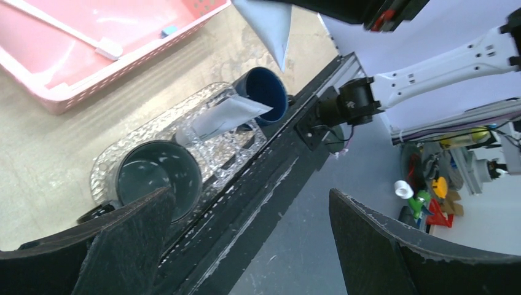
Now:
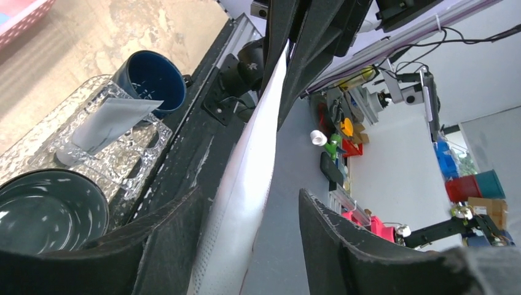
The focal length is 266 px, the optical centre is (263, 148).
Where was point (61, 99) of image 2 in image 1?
[189, 94]
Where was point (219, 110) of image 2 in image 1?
[309, 135]
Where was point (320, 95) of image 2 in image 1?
[415, 147]
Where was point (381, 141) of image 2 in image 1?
[480, 219]
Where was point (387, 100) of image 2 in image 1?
[499, 171]
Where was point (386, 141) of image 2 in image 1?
[488, 220]
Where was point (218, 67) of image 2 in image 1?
[318, 96]
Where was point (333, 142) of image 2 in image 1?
[420, 199]
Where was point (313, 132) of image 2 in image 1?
[399, 182]
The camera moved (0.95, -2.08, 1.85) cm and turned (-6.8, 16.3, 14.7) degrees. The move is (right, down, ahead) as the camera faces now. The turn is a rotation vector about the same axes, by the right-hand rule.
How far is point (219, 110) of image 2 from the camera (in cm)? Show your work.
Match in image 1: (309, 135)
Lens distortion: small
Without the rotation = (309, 135) rotated by (6.8, -16.3, -14.7) degrees = (225, 102)
Disparity in y = 102 - 110 = -8 px, too small to triangulate
Depth by eye ≈ 55.3 cm
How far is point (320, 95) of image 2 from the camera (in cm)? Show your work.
Match in image 1: (415, 147)
Lens distortion: small
Without the rotation = (415, 147) rotated by (6.8, -16.3, -14.7) degrees = (320, 91)
Disparity in y = 91 - 95 = -4 px, too small to triangulate
Depth by eye ≈ 92.7 cm
